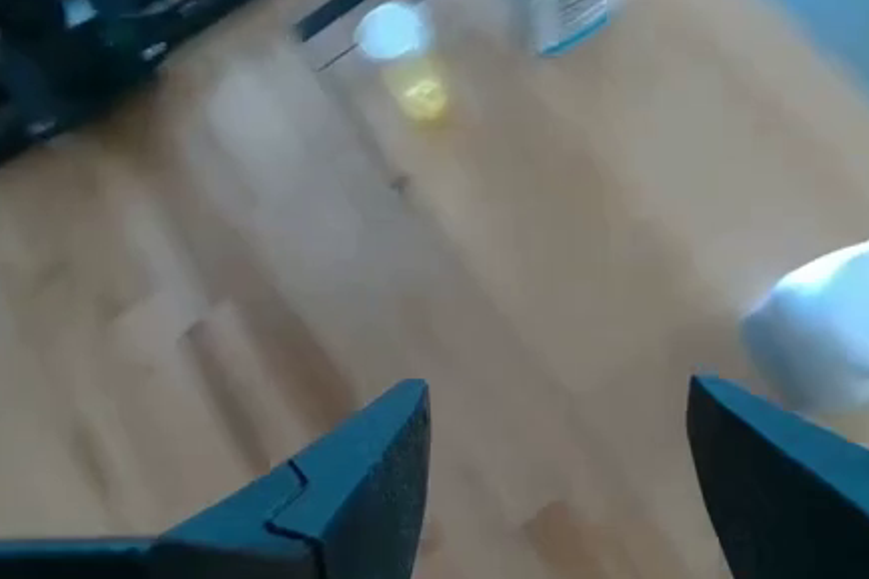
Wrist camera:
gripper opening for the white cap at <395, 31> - 3 cm
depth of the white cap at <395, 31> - 27 cm
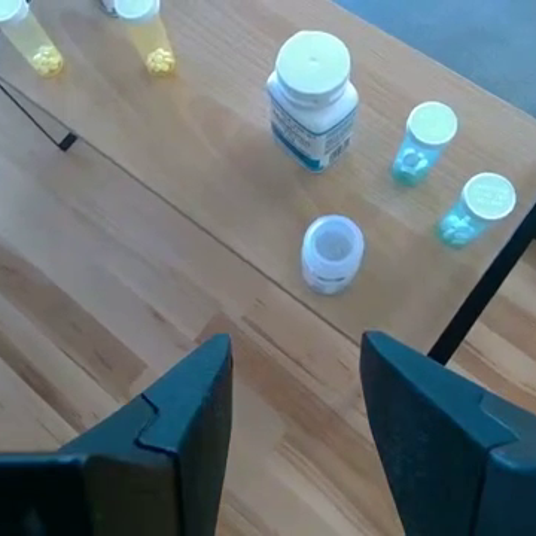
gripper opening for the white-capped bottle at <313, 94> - 5 cm
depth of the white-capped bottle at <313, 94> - 25 cm
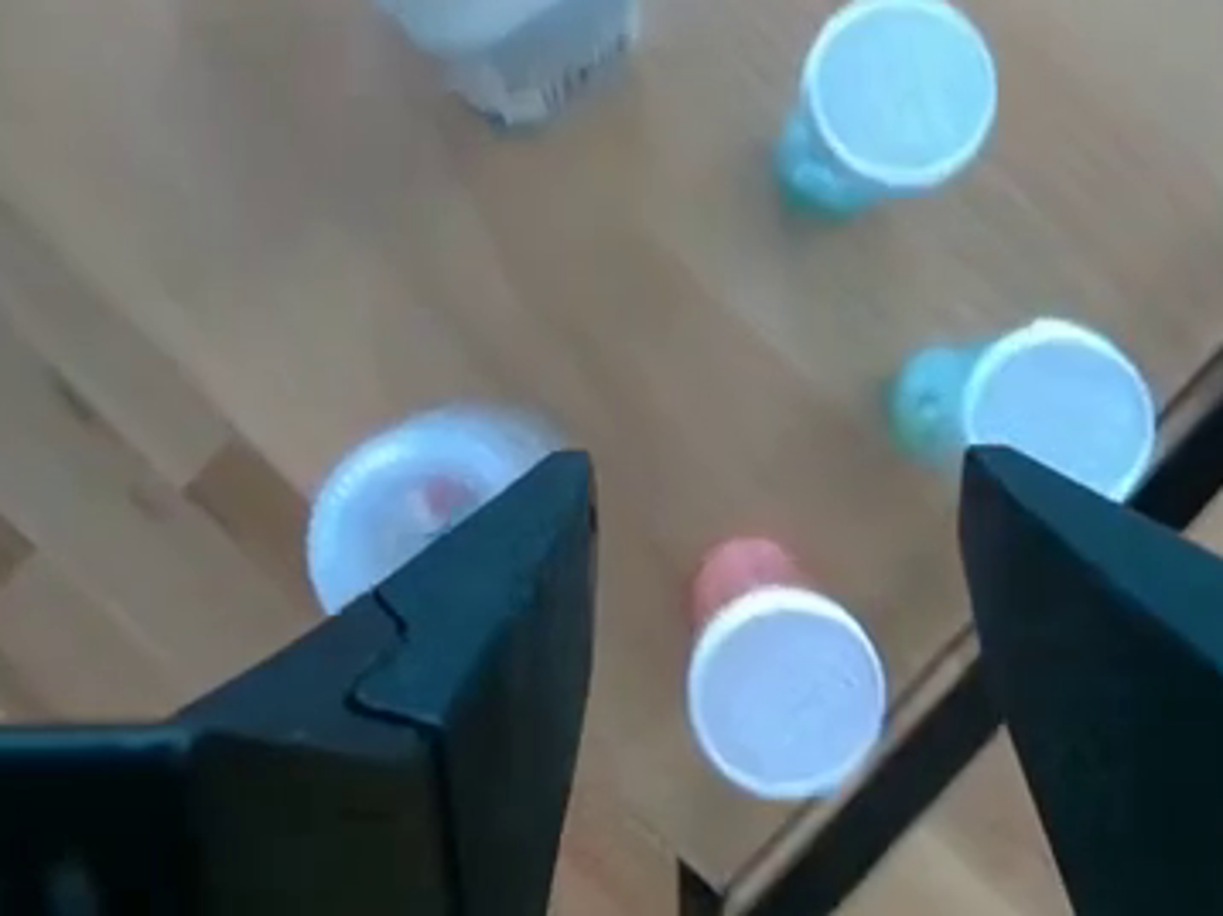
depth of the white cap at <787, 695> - 14 cm
